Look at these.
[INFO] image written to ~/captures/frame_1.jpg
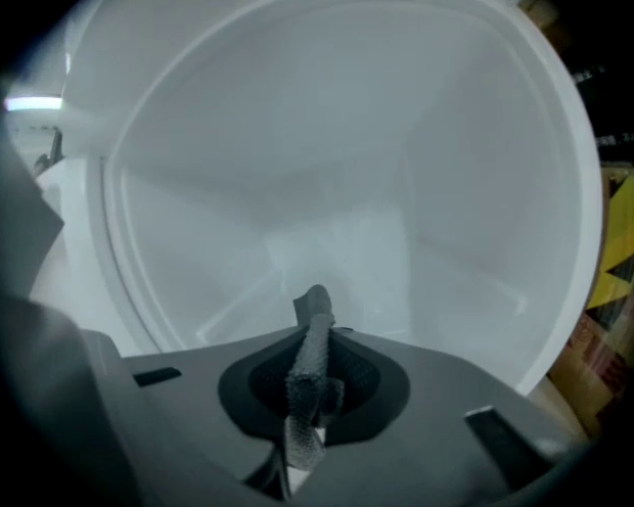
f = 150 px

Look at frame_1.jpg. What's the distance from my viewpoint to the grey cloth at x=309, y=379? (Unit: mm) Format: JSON {"value_mm": 65}
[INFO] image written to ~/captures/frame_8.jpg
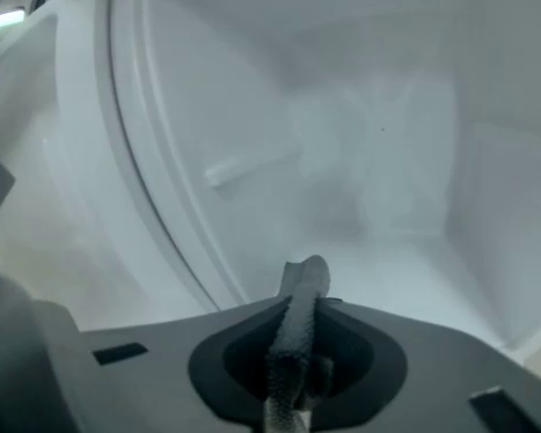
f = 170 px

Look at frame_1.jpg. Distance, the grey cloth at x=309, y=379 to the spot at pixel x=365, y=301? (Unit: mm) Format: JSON {"value_mm": 165}
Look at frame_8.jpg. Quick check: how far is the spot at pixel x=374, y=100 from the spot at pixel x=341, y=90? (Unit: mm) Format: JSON {"value_mm": 38}
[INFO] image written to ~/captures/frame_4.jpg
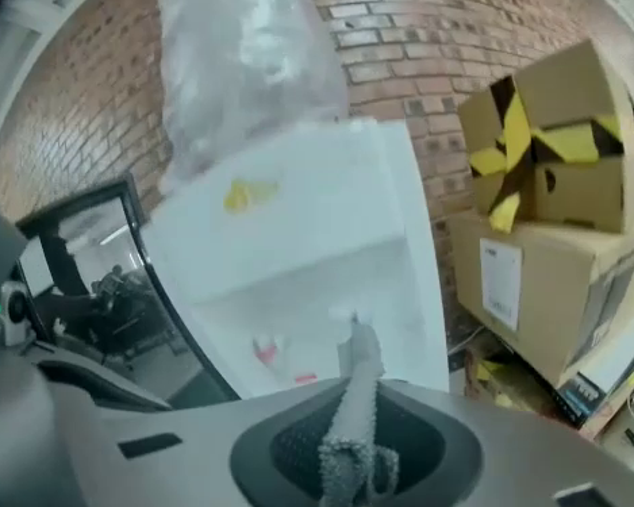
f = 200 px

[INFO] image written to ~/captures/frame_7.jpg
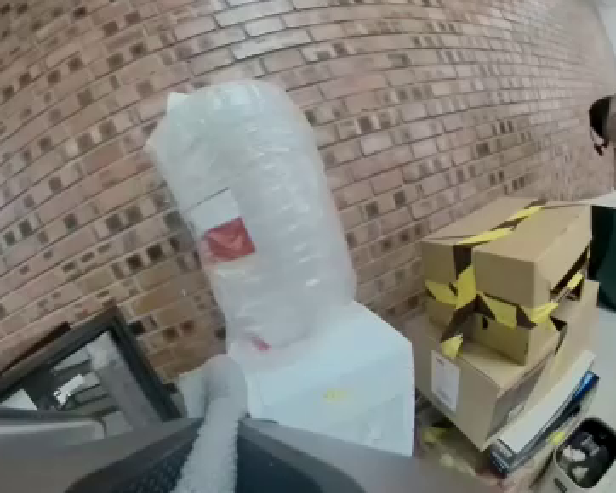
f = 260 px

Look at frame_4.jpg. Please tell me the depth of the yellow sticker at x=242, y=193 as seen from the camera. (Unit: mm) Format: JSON {"value_mm": 177}
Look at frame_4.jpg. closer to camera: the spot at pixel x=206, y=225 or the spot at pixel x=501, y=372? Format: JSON {"value": "spot at pixel x=206, y=225"}
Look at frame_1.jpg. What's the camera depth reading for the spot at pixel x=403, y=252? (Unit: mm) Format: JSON {"value_mm": 189}
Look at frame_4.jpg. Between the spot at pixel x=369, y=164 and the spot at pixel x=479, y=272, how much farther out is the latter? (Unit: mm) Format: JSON {"value_mm": 152}
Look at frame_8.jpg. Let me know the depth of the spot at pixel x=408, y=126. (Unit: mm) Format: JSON {"value_mm": 137}
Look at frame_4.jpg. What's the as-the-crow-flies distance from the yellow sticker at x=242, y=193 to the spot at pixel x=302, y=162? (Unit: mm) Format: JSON {"value_mm": 57}
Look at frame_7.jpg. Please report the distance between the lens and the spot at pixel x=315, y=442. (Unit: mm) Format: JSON {"value_mm": 72}
